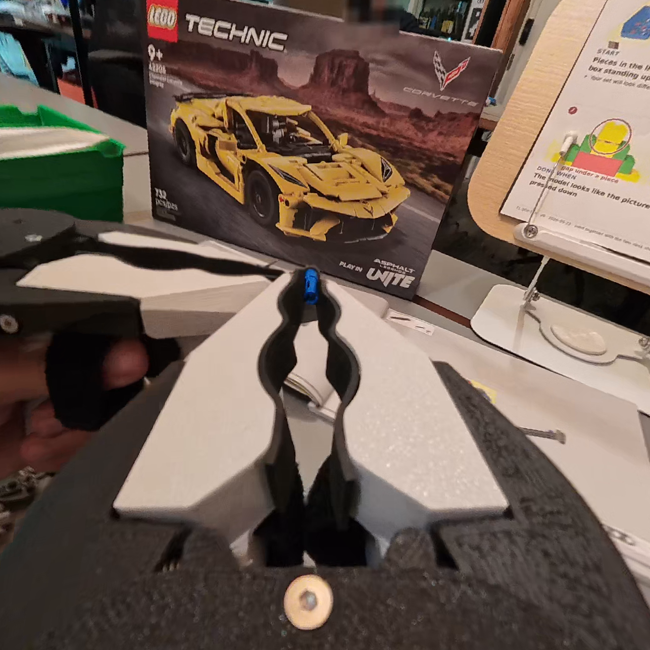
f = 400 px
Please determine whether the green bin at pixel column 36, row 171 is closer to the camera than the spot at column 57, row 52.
Yes
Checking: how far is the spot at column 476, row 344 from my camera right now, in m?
About 0.444 m.
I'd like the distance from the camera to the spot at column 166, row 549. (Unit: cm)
It's roughly 5.8 cm from the lens.
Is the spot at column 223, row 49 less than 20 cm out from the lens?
No
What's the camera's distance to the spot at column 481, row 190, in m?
0.409 m.
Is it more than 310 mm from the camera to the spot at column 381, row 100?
Yes
